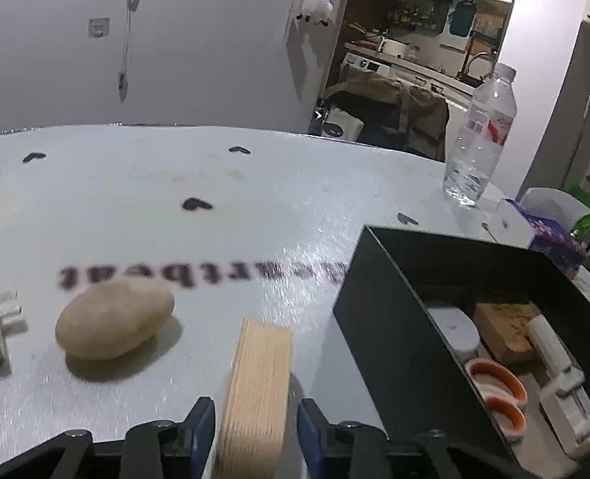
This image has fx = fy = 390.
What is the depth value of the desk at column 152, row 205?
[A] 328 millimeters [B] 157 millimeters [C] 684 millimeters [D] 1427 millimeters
A
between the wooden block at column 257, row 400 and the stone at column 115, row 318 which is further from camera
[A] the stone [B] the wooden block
A
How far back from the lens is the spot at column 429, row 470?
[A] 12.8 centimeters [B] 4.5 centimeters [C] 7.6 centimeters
C
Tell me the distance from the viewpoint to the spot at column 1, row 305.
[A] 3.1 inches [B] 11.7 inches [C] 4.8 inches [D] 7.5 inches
D
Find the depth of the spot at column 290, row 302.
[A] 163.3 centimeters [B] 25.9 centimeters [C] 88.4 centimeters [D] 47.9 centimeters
B
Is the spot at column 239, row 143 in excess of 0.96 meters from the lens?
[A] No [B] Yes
A
